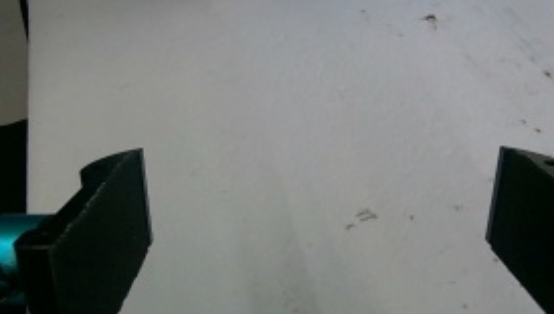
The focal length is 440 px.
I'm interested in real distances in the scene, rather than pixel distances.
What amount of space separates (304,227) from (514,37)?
174 mm

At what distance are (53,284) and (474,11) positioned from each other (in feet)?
0.935

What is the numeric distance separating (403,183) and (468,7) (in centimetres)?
13.7

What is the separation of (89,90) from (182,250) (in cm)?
12.6

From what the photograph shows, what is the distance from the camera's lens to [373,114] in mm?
239

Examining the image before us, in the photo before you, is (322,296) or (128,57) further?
(128,57)

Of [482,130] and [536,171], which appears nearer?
[536,171]

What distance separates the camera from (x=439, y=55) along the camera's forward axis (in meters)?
0.257

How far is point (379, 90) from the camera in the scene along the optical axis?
0.248m

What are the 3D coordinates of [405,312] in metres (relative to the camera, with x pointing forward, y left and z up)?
(0.185, -0.053, -0.065)

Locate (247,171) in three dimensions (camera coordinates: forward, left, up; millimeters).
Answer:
(228, 15, -7)

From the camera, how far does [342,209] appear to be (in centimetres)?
21.2

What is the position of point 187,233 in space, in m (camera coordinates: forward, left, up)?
(0.212, 0.043, -0.037)

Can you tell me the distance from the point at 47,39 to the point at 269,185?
0.644ft

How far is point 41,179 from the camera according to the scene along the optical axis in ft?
0.775

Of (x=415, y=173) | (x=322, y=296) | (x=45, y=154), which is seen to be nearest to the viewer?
(x=322, y=296)

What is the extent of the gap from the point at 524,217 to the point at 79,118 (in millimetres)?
239

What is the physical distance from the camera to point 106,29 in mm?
297

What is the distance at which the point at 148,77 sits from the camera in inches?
10.58

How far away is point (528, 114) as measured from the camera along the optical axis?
0.230 meters

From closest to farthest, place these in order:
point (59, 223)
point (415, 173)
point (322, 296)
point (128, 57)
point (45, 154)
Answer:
point (59, 223) < point (322, 296) < point (415, 173) < point (45, 154) < point (128, 57)

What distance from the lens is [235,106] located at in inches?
9.87

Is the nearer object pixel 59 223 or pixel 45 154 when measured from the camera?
pixel 59 223
